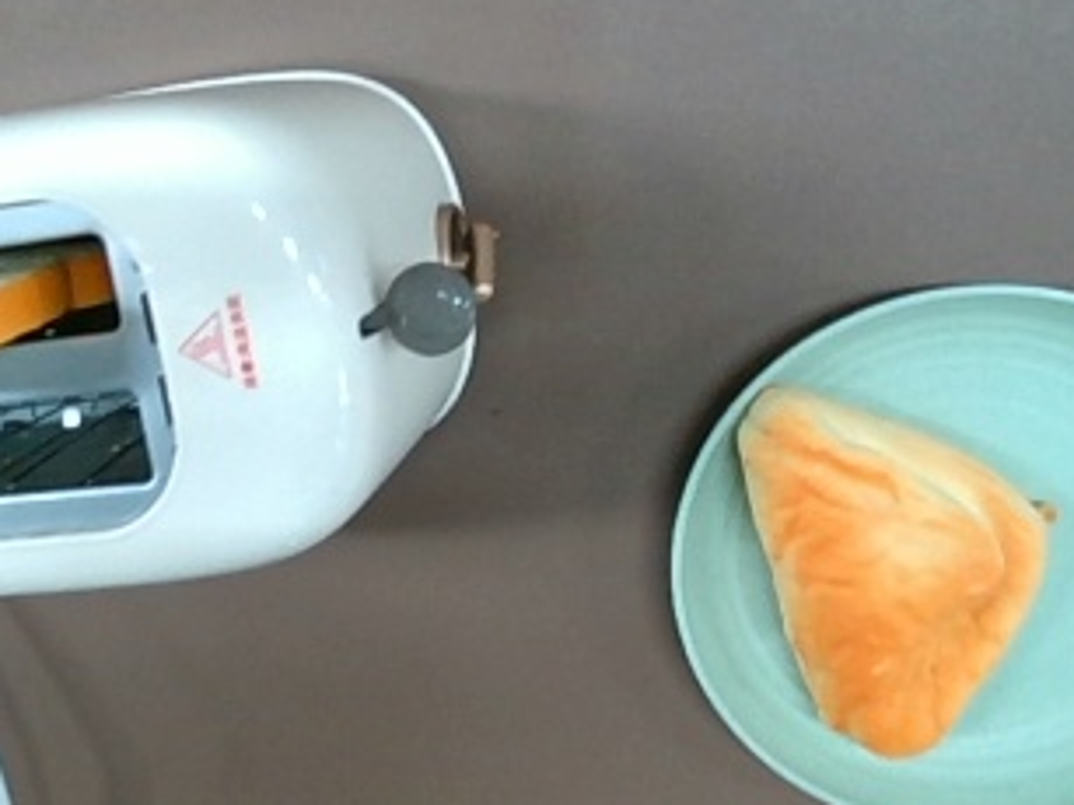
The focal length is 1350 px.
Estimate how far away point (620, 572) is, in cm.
50.9
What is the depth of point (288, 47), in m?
0.48
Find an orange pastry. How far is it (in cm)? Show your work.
Location: (900, 544)
Edge pixels: (751, 505), (1006, 651)
Apparent size = √((1006 − 751)² + (651 − 505)²) = 294 px
Physical size ≈ 10.2 cm
Depth = focal length × physical size ÷ apparent size = 1350 × 10.2 ÷ 294 = 46.8 cm
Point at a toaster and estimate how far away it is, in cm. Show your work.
Location: (208, 418)
Edge pixels: (24, 116), (108, 584)
Apparent size = √((108 − 24)² + (584 − 116)²) = 475 px
Physical size ≈ 12.7 cm
Depth = focal length × physical size ÷ apparent size = 1350 × 12.7 ÷ 475 = 36.1 cm
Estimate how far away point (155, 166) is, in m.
0.33
